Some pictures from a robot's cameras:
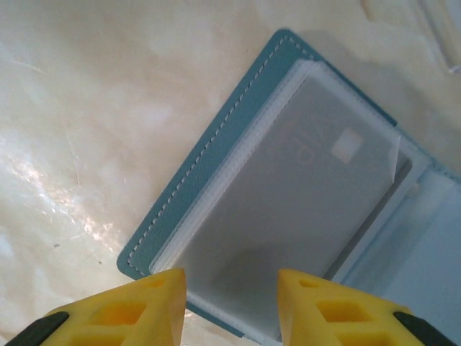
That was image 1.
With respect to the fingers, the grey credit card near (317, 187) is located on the right.
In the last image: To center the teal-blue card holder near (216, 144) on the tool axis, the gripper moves 0.6 cm left and 3.9 cm up.
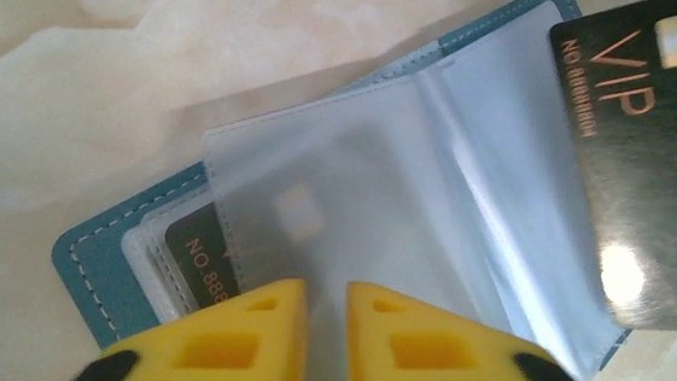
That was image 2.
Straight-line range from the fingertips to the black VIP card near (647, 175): 8.5 cm.
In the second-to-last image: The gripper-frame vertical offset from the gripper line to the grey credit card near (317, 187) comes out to 2.5 cm up.
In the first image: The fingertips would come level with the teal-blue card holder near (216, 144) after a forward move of 2.7 cm.
